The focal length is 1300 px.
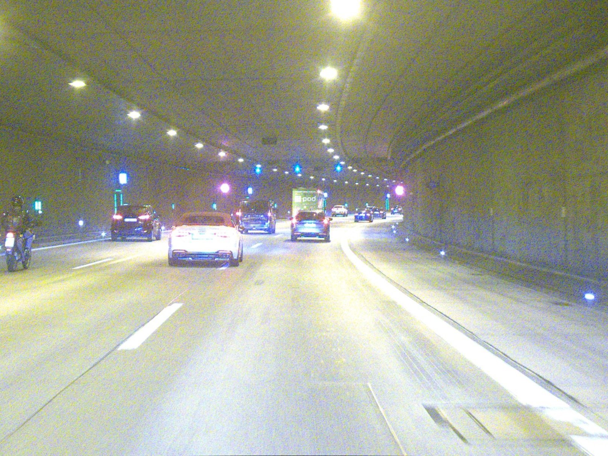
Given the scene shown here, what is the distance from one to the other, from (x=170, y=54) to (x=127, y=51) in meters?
1.29

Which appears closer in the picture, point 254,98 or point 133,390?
point 133,390

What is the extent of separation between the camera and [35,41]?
85.7 feet

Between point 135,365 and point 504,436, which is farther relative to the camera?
point 135,365

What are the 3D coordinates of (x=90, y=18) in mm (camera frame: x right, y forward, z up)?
(-3951, 24079, 3850)

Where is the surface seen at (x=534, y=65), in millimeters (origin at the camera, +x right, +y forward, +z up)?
(5076, 28681, 3556)

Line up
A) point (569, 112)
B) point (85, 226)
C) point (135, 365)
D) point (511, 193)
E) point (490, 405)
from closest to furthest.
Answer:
point (490, 405) → point (135, 365) → point (569, 112) → point (511, 193) → point (85, 226)

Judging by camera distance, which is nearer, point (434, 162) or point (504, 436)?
point (504, 436)

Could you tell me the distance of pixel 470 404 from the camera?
1015 cm

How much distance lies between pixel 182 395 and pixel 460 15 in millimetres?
15643

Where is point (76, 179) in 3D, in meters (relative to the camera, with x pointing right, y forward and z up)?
(-10.10, 57.71, 2.11)

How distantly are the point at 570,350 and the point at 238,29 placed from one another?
1388cm

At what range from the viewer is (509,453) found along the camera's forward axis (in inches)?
320

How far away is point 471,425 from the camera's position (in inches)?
362

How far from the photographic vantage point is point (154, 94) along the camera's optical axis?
40.2 m

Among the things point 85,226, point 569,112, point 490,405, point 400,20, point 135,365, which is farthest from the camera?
point 85,226

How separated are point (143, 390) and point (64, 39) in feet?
56.8

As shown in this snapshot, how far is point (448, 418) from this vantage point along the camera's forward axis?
9.57 m

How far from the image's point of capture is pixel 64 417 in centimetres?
938

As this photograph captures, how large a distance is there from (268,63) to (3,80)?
7779 millimetres

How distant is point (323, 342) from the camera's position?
14.6 m

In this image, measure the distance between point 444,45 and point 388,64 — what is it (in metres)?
3.72

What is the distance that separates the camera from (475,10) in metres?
24.1
